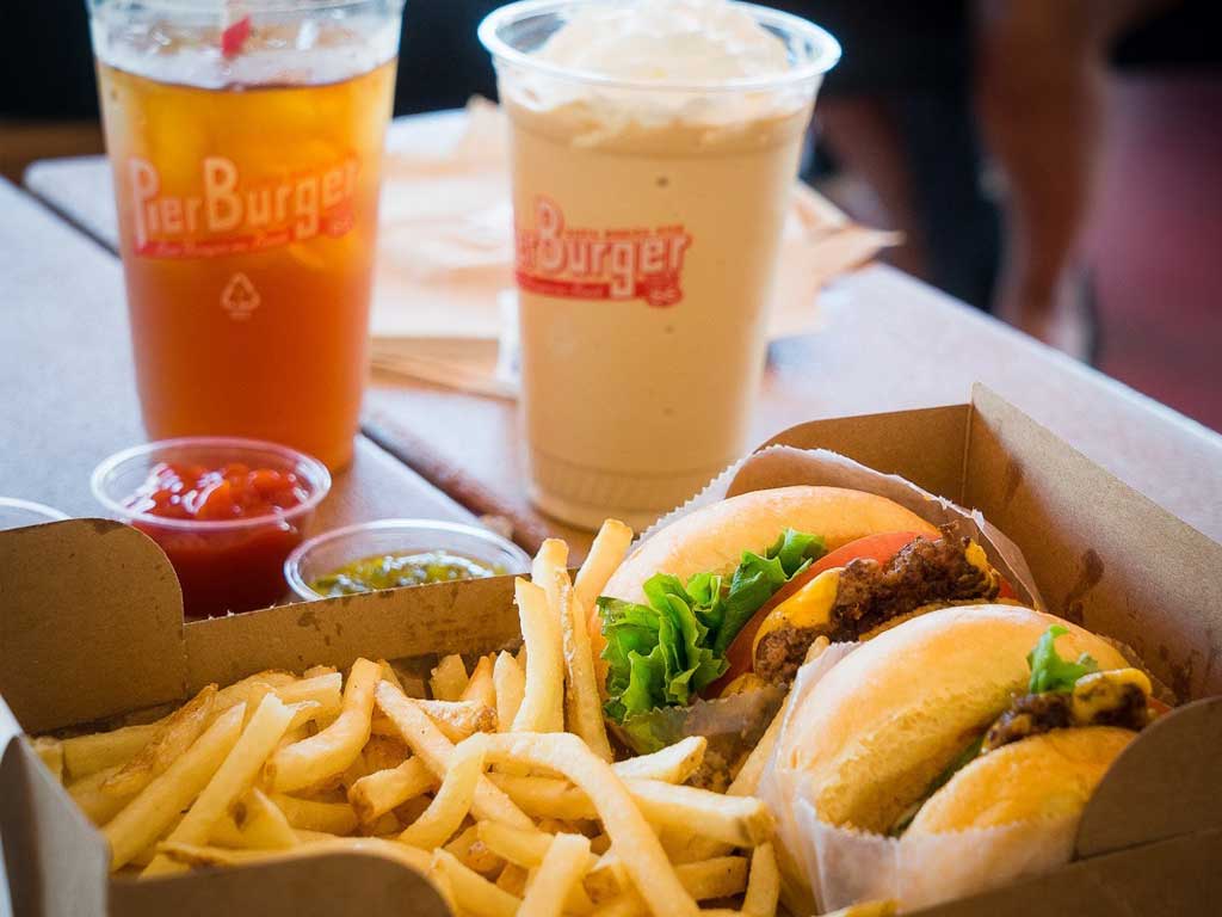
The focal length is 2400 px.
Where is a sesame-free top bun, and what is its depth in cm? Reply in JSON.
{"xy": [917, 706], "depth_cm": 58.3}
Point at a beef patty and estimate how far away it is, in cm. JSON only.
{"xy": [880, 601], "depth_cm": 61.8}
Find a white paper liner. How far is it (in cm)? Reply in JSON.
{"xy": [872, 482], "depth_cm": 69.3}
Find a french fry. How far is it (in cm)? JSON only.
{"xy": [652, 804], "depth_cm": 58.9}
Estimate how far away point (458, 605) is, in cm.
68.5
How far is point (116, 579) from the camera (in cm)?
64.1
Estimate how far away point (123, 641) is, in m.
0.647
